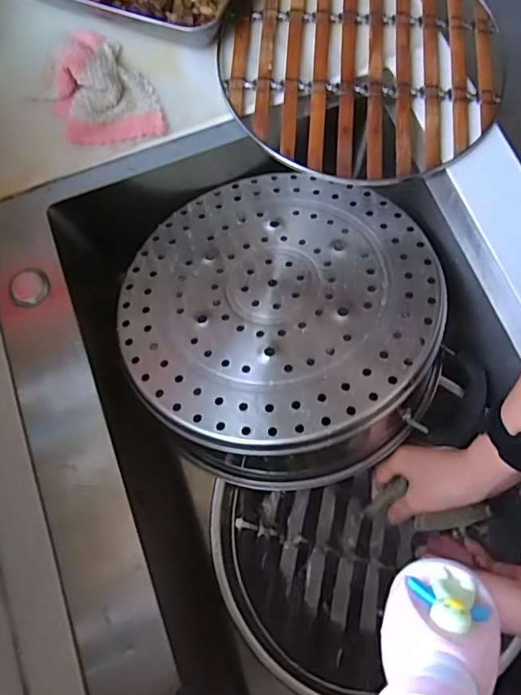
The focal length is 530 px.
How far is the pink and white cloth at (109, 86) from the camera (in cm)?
54.6
